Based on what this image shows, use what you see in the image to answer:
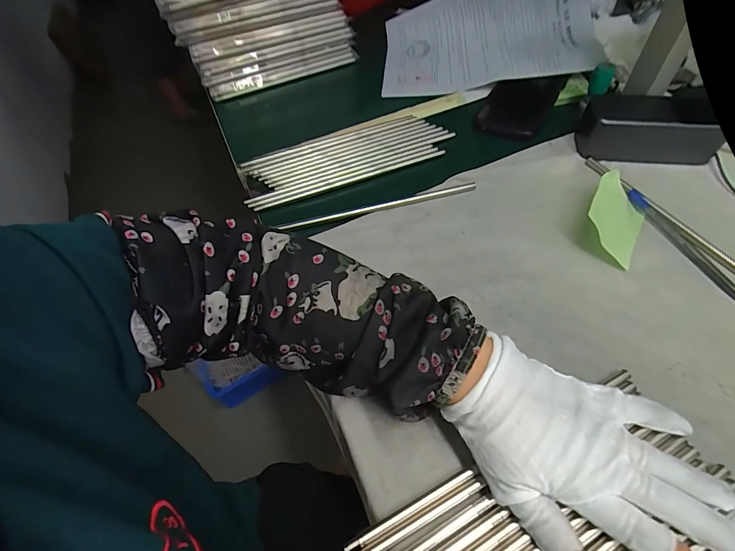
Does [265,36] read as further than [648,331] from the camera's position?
Yes

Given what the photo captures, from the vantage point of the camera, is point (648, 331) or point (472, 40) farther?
point (472, 40)

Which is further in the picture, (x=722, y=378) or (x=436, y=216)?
(x=436, y=216)

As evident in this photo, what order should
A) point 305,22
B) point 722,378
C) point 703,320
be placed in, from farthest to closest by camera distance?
point 305,22
point 703,320
point 722,378

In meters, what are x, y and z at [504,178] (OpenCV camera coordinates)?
(0.152, -0.107, 0.411)

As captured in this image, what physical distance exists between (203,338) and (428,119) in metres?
0.406

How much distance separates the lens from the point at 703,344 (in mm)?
286

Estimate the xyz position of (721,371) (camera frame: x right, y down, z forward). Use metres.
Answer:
(0.261, 0.071, 0.273)

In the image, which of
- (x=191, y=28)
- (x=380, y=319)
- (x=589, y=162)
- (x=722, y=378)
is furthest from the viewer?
(x=191, y=28)

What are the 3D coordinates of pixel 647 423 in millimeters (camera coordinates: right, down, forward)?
(182, 96, 242)

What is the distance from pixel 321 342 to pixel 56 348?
129 mm

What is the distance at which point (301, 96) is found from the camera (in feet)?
2.004

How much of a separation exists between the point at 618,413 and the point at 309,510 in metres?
0.307

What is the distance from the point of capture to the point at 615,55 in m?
0.537

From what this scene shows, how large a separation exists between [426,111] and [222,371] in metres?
0.839

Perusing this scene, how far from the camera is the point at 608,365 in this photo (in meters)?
0.280

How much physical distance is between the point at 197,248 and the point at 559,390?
238mm

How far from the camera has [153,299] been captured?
192 millimetres

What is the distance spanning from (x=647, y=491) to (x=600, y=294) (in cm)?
15.8

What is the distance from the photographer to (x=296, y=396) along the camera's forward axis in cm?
104.9

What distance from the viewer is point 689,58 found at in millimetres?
491

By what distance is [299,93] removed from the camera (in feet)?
1.987

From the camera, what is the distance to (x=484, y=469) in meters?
0.220
